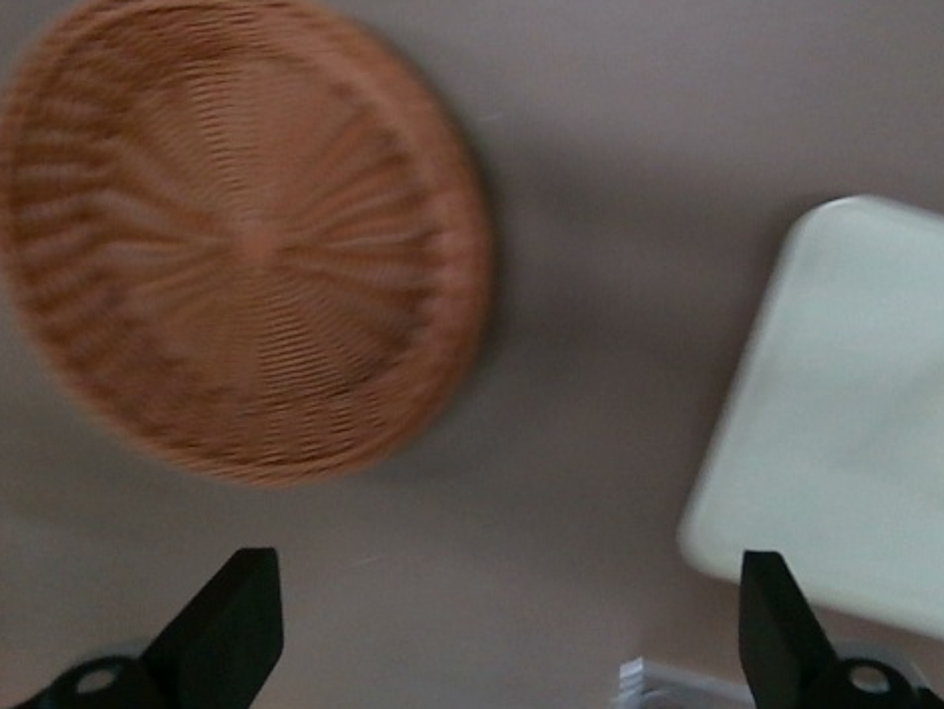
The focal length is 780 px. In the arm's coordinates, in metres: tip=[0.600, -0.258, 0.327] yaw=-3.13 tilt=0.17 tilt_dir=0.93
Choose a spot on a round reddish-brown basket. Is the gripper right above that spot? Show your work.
Round reddish-brown basket: at (240, 228)
Spot straight below the gripper: (605, 237)
Offset right in the image ~ -0.224 m
Offset up in the image ~ 0.008 m
Image right, in the arm's axes = (cos(yaw), sin(yaw)) = (cos(-3.13), sin(-3.13)) = (-1.000, -0.012)
Image up, in the arm's axes = (-sin(yaw), cos(yaw)) = (0.012, -1.000)
Move = offset right * image right + offset up * image up = -0.224 * (-1.000, -0.012) + 0.008 * (0.012, -1.000) = (0.224, -0.005) m
Goal = tip + move = (0.600, -0.258) + (0.224, -0.005) = (0.824, -0.263) m
Length of the move = sqrt(0.224**2 + (-0.005)**2) = 0.224 m
Lined up (within 0.02 m)? 0.224 >= 0.02, so no
